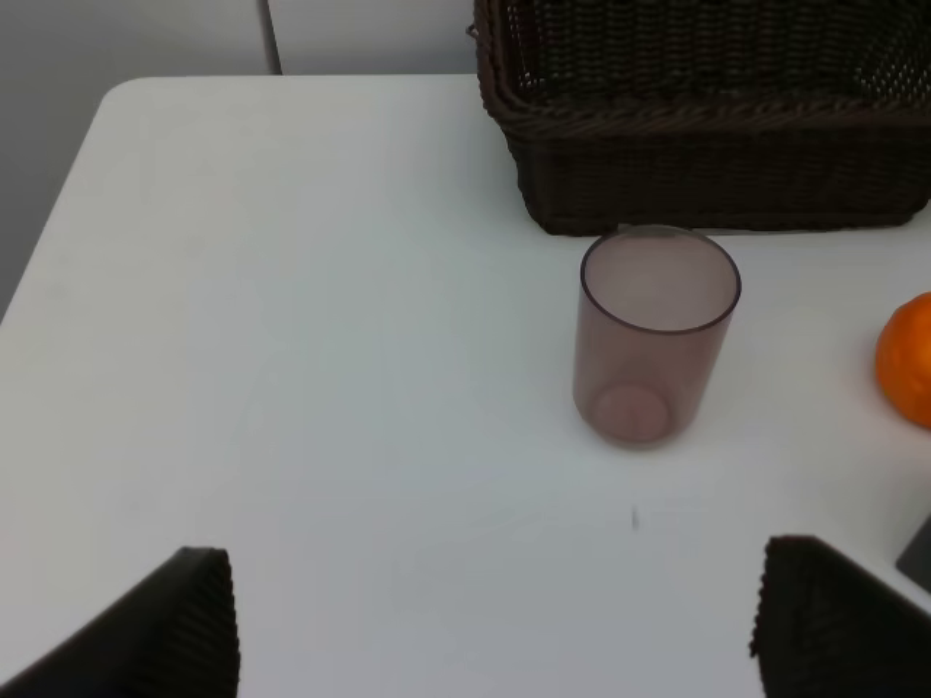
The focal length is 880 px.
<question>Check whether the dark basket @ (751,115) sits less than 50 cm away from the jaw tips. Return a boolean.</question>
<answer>True</answer>
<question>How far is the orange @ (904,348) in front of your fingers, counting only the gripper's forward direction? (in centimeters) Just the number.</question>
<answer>29.7</answer>
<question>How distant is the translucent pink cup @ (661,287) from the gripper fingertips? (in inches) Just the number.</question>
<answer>11.9</answer>
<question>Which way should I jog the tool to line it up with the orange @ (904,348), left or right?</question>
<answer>right</answer>
